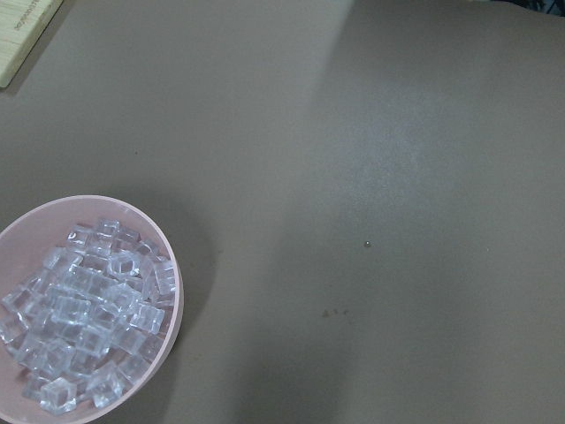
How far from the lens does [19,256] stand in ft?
1.327

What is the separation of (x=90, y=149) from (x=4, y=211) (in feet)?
0.413

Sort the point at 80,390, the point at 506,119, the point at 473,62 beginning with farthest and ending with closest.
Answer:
the point at 473,62
the point at 506,119
the point at 80,390

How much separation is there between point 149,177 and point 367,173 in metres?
0.262

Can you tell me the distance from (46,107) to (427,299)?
0.537 meters

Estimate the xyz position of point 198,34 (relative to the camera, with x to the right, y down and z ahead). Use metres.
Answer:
(-0.117, -0.249, 0.571)

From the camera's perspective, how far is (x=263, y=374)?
1.348ft

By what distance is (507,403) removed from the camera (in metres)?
0.384

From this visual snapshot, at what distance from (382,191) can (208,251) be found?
209 millimetres

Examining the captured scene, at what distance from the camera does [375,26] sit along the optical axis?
1.801 ft

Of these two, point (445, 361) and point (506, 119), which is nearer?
point (445, 361)

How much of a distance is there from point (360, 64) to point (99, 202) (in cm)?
35.9

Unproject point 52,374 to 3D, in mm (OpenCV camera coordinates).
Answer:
(-207, 147, 367)

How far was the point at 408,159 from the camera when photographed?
0.478 meters

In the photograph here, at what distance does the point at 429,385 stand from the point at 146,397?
0.280 metres

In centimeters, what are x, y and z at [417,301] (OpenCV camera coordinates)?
(14.0, 9.3, 42.2)

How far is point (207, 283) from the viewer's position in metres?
0.447

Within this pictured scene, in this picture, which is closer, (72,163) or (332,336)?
(332,336)

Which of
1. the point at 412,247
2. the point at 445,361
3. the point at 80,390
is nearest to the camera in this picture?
the point at 80,390

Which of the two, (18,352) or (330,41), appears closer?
(18,352)

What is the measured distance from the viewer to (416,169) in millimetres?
473

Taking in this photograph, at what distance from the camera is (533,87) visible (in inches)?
19.54

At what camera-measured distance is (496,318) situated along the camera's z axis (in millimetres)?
410
